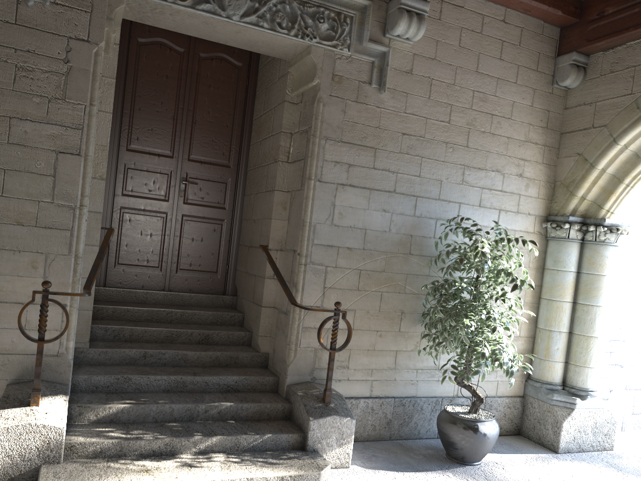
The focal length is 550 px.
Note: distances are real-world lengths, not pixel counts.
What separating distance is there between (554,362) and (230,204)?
282 cm

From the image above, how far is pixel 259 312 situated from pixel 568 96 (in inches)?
113

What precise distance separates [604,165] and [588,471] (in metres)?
2.14

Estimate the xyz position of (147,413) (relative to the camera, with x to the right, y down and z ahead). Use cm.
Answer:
(-97, 83, 311)

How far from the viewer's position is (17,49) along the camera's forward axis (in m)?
2.83

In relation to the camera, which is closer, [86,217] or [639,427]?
[86,217]

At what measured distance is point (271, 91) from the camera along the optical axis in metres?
4.13

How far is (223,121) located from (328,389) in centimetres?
237

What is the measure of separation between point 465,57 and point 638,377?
3.16m

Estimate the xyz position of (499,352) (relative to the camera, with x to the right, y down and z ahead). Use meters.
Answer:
(1.07, 0.52, 3.33)

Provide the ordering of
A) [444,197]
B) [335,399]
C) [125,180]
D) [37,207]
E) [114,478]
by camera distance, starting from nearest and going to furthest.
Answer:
[114,478] → [37,207] → [335,399] → [444,197] → [125,180]

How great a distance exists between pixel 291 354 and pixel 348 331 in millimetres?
446

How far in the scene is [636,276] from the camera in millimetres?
4782

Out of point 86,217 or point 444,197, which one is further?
point 444,197

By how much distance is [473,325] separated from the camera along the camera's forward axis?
361cm

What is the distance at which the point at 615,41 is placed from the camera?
12.6 ft

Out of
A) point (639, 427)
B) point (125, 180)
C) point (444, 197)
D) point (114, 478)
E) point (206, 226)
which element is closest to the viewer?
point (114, 478)

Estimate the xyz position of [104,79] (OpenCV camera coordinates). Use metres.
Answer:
(-1.30, -1.13, 3.36)

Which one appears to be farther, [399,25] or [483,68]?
[483,68]

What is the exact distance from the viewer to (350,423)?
3300 mm

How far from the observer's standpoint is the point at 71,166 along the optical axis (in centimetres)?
297

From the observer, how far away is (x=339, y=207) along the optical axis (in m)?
3.61

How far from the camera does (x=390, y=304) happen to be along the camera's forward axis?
3.83 meters
